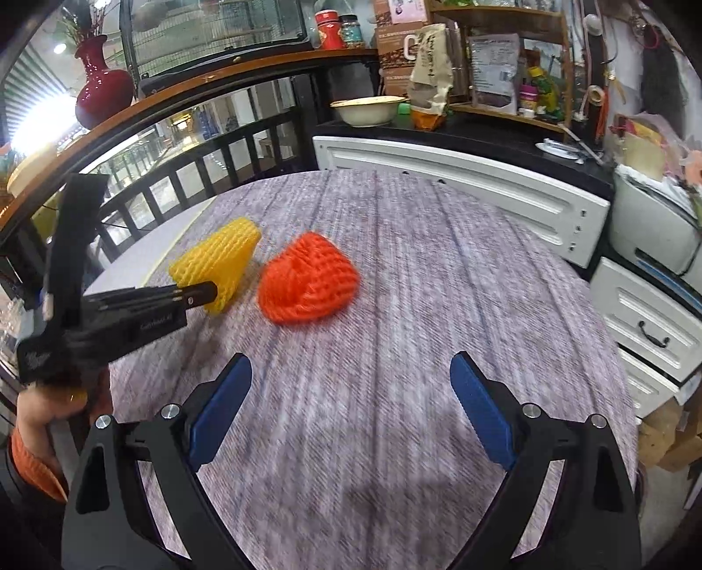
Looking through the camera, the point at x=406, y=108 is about 613 millimeters away.
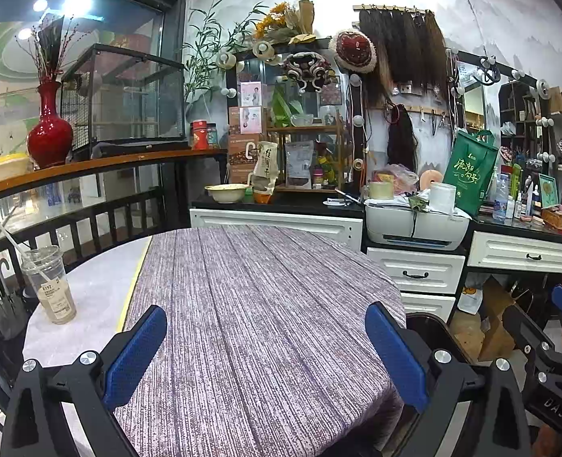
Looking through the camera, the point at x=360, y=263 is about 545 millimeters away.
